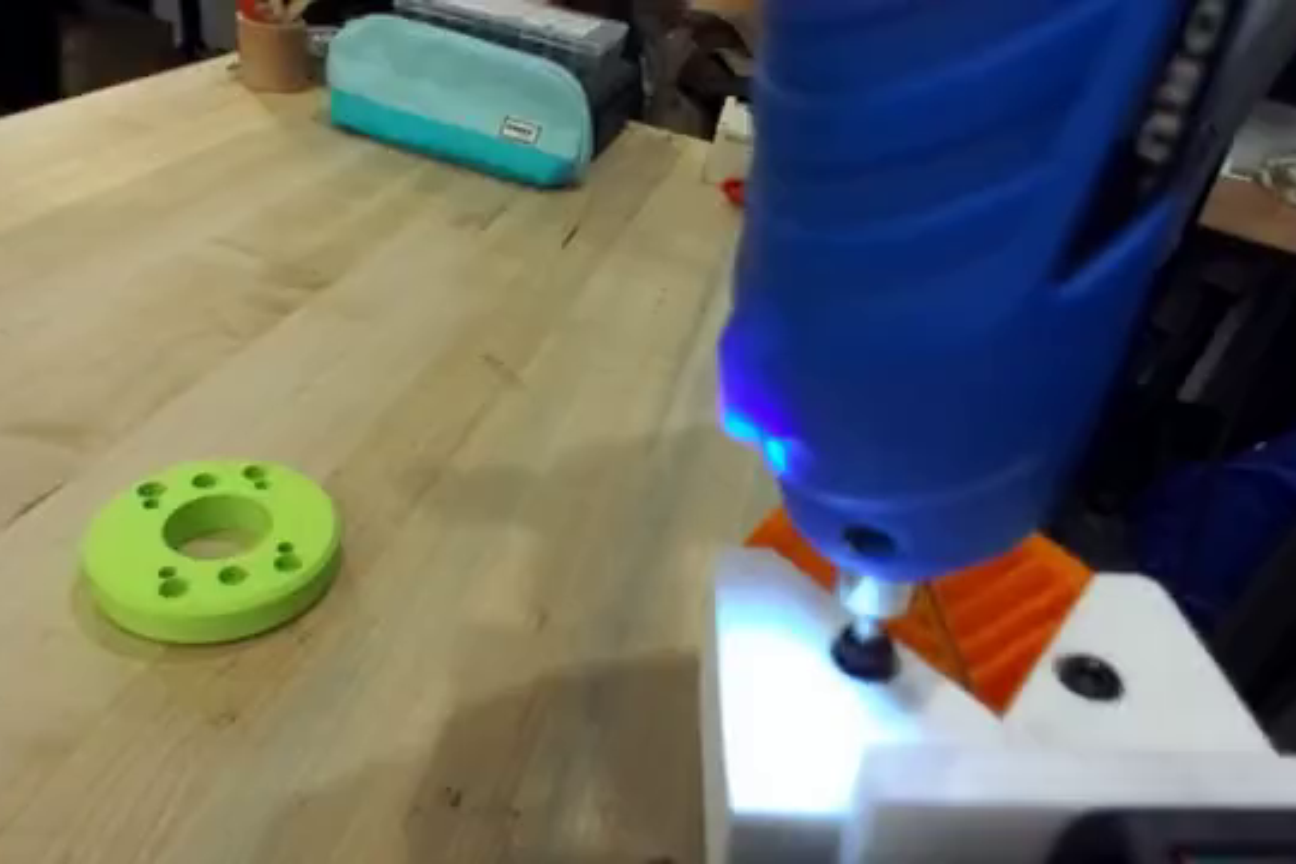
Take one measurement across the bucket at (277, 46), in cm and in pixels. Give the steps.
True span ≈ 5.5 cm
Edges: (241, 54), (308, 54)
Span in the image = 308 - 241 = 67 px
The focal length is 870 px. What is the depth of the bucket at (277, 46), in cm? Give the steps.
Distance from the camera = focal length * true span / span in the image = 870 * 5.5 / 67 = 71.4 cm
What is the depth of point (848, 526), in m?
0.088
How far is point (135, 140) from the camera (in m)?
0.624
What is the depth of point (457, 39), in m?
0.672
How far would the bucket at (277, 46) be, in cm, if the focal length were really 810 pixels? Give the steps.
Distance from the camera = focal length * true span / span in the image = 810 * 5.5 / 67 = 66.5 cm
